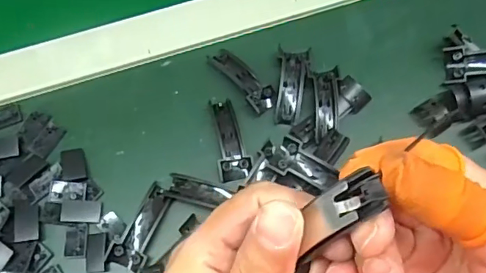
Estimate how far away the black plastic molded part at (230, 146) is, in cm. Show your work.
Edge pixels: (225, 99), (237, 180)
Physical size: about 5.8 cm
Apparent size = sqrt((237 - 225)^2 + (180 - 99)^2) = 82 px
Focal length: about 510 px
Depth = focal length * physical size / apparent size = 510 * 5.8 / 82 = 36.1 cm
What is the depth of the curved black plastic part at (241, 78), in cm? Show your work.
Edge pixels: (218, 51), (272, 107)
Physical size: about 5.7 cm
Apparent size = sqrt((272 - 218)^2 + (107 - 51)^2) = 78 px
Depth = focal length * physical size / apparent size = 510 * 5.7 / 78 = 37.3 cm
